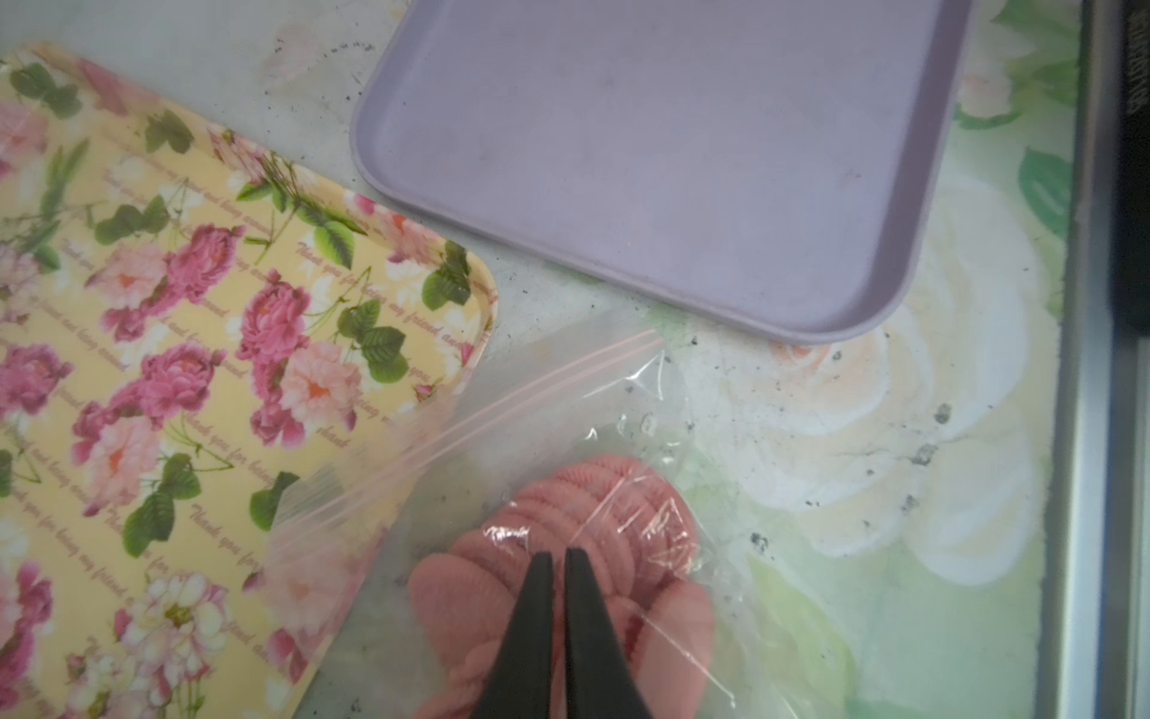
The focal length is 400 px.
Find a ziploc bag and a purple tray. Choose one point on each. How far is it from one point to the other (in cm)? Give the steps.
Ziploc bag: at (561, 399), depth ~ 15.0 cm
Purple tray: at (654, 157), depth ~ 16.6 cm
Gap in the image plane ~ 9.9 cm
Depth gap = 16.6 - 15.0 = 1.6 cm
Total distance = sqrt(gap in the image plane**2 + depth gap**2) = sqrt(9.9**2 + 1.6**2) = 10.0 cm
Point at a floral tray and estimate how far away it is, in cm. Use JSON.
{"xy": [187, 372], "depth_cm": 16.6}
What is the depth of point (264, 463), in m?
0.154
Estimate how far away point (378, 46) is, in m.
0.200
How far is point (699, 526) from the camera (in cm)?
13.5
